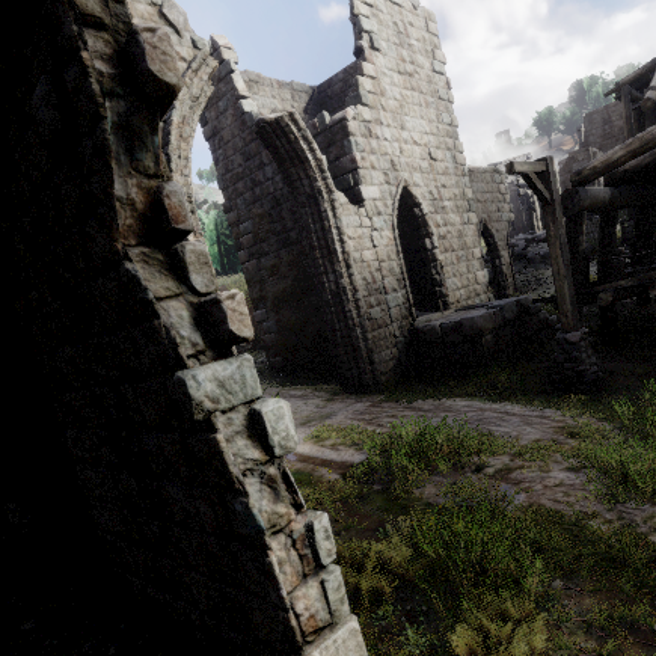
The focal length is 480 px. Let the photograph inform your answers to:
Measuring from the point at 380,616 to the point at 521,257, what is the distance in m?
24.8

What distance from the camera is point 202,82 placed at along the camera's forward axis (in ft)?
32.8

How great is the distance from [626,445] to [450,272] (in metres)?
9.80

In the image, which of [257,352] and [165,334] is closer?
[165,334]

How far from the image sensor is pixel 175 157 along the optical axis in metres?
9.26

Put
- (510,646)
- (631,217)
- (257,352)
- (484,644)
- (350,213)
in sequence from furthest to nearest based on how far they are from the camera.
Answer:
(631,217), (257,352), (350,213), (484,644), (510,646)

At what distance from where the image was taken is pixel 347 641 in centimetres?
322

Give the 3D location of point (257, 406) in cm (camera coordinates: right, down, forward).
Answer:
(-48, 55, 333)

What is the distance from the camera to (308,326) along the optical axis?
1561 centimetres

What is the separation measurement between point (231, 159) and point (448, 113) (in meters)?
7.45

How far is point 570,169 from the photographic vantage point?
127 ft

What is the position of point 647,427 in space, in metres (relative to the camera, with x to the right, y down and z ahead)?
(4.70, 1.46, 6.59)

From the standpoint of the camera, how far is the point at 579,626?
3808mm

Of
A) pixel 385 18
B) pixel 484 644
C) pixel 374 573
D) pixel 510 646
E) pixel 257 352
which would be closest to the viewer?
pixel 510 646

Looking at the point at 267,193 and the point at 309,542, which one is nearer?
the point at 309,542

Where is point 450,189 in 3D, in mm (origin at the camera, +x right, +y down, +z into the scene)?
(4120, -4581, 16263)

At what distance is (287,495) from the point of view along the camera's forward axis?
324cm

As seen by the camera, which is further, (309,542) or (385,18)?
(385,18)

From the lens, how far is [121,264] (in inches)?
140

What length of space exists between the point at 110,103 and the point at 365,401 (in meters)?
8.84

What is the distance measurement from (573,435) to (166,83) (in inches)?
279

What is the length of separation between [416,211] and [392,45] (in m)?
4.86

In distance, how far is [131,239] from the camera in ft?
11.9
